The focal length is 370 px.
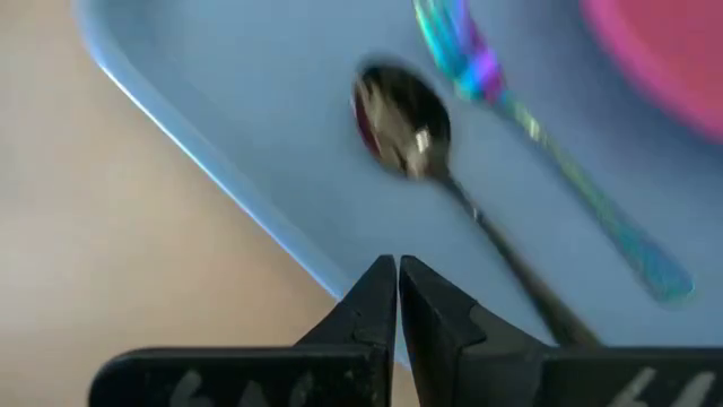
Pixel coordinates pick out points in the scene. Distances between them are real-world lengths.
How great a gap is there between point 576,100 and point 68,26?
0.284 meters

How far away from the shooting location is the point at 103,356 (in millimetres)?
210

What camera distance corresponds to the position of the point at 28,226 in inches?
8.17

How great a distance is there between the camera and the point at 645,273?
20.3 centimetres

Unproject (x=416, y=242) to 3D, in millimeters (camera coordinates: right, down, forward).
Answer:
(27, 18, 193)

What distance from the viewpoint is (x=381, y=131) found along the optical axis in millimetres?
179

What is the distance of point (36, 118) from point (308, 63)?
0.159m

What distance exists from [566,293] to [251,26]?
22.2cm

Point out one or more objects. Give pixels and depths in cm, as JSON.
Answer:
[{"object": "spoon", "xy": [401, 118], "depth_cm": 17.9}, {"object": "fork", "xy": [542, 136], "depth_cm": 19.4}]

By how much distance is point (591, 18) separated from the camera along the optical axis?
7.66 inches

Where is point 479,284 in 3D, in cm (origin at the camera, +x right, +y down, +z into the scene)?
(6.0, 4.0, 19.1)

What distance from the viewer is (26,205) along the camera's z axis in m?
0.207

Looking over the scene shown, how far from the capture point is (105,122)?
205 mm

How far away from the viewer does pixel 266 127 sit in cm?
19.2

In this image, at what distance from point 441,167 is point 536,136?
0.184 ft
